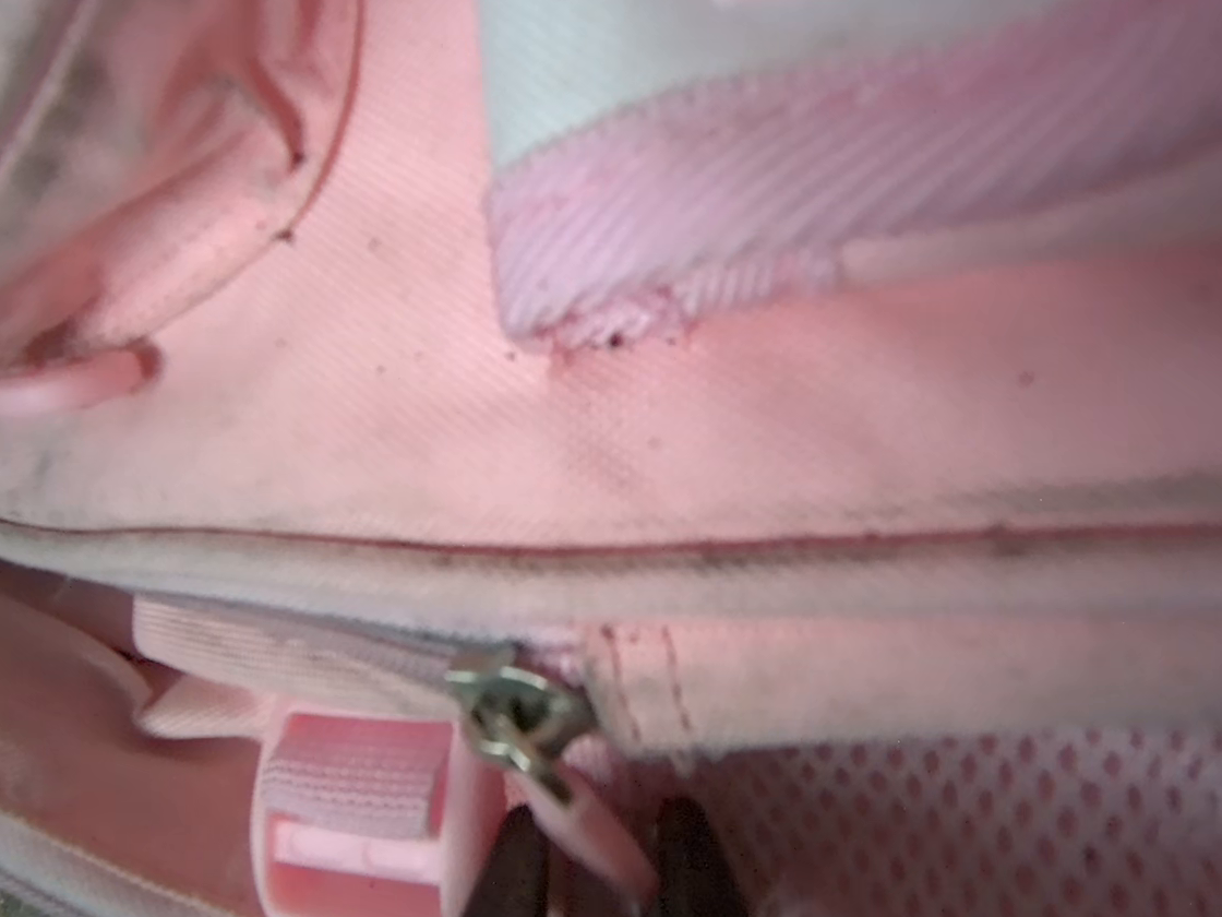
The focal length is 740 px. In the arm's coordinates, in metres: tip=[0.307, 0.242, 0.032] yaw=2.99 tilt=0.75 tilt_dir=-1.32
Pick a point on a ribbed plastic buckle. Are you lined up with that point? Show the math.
Ribbed plastic buckle: pixel (351, 867)
Where the gripper would land, going straight down: (586, 841)
Offset right in the image: about -0.026 m
Offset up in the image: about -0.001 m
Image right, in the arm's axes = (cos(yaw), sin(yaw)) = (cos(2.99), sin(2.99)) = (-0.989, 0.151)
Image up, in the arm's axes = (-sin(yaw), cos(yaw)) = (-0.151, -0.989)
Move = offset right * image right + offset up * image up = -0.026 * (-0.989, 0.151) + (-0.001) * (-0.151, -0.989) = (0.026, -0.003) m
Goal = tip + move = (0.307, 0.242) + (0.026, -0.003) = (0.333, 0.239) m
Length of the move = sqrt(0.026^2 + (-0.003)^2) = 0.026 m
Lined up (within 0.02 m)? 0.026 >= 0.02, so no
